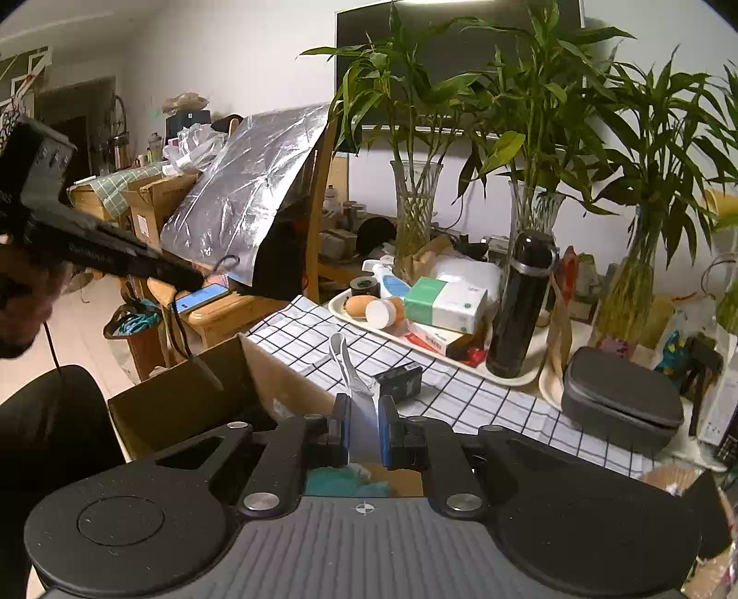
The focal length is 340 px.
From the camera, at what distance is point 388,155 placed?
1268 millimetres

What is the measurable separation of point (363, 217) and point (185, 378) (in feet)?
3.492

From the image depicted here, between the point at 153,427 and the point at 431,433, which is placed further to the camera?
the point at 153,427

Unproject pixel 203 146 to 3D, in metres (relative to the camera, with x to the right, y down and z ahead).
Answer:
(-0.564, -0.603, 0.993)

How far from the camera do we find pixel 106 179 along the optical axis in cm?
111.6

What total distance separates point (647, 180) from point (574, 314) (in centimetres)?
48.0

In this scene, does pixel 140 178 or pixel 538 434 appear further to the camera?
pixel 140 178

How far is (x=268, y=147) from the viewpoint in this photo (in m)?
0.863

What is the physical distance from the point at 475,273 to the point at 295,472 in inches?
26.16

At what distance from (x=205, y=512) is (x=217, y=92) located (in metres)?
2.225

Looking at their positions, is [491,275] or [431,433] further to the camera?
[491,275]

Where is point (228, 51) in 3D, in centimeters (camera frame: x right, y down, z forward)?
(-78.7, -153.4, 140.8)

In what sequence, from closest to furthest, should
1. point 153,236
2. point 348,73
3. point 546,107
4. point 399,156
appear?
1. point 546,107
2. point 348,73
3. point 399,156
4. point 153,236

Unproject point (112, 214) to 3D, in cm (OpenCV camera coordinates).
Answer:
(-109.7, -46.1, 115.2)

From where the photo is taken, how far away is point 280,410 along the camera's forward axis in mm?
333

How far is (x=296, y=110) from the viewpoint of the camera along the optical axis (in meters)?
0.866

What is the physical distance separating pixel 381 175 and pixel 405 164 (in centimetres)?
72.1

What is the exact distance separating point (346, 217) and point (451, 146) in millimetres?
486

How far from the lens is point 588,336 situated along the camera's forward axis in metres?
0.624

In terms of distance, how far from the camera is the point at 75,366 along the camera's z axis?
1.240ft

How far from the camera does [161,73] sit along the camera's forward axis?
187.0 centimetres

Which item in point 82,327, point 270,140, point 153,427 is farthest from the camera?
point 82,327

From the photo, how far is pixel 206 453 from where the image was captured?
7.2 cm
